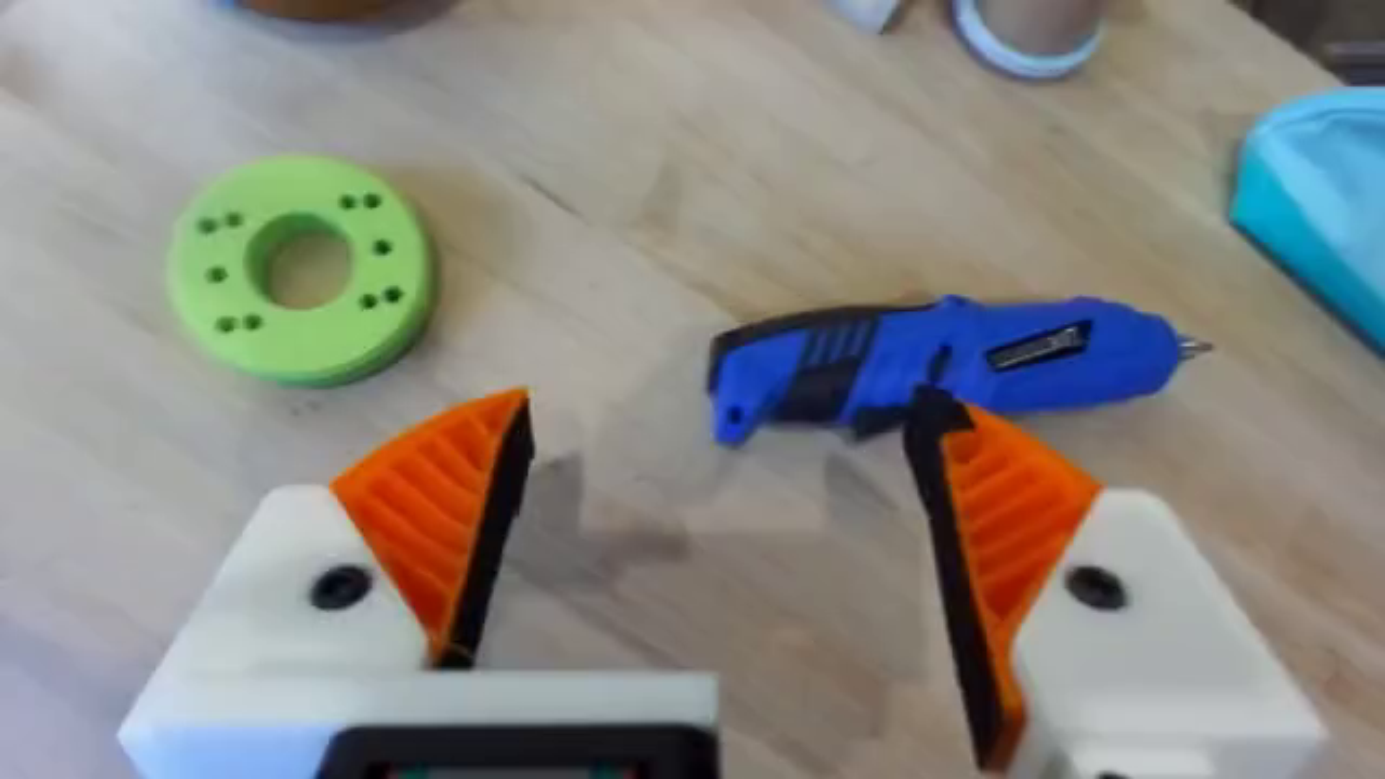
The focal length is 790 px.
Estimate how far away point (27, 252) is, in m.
0.293
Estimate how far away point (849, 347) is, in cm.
30.6
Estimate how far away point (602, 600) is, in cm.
30.4
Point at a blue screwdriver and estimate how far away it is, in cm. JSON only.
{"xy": [829, 366], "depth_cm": 30.3}
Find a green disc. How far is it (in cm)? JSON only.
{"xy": [282, 197], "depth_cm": 29.5}
